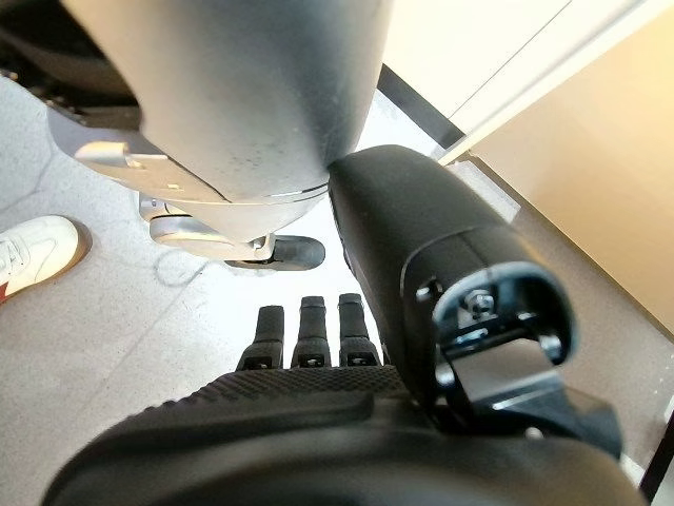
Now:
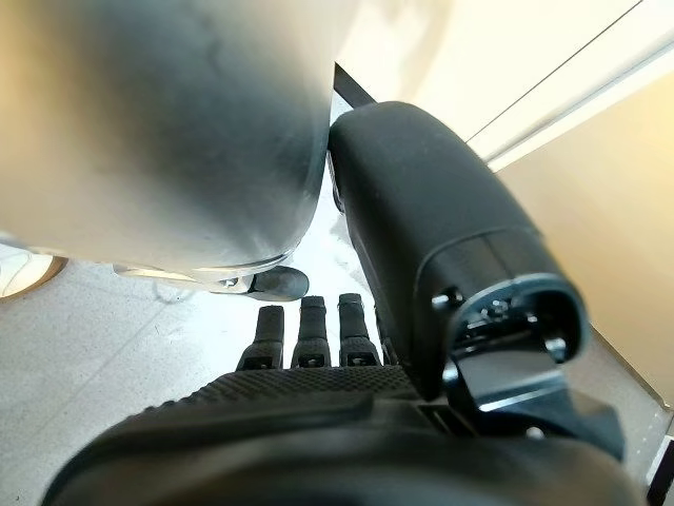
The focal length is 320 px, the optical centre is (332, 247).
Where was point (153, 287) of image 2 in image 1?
[176, 264]
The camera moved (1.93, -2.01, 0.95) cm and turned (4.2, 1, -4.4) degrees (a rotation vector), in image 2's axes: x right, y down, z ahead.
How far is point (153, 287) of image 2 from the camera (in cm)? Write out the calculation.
Same point in image 1: (176, 264)
Lens distortion: small
Without the rotation = (176, 264) rotated by (-4.2, -1, 4.4) degrees = (166, 275)
Parallax in x = 166 - 153 = 13 px
Pixels from centre = 166 - 332 = -166 px
Depth = (focal length * move right - pixels from centre * move ahead) / parallax = (320 * 1.93 - (-166) * 0.95) / 13 = (617.6 - (-157.7)) / 13 = 775.3 / 13 = 59.6 cm
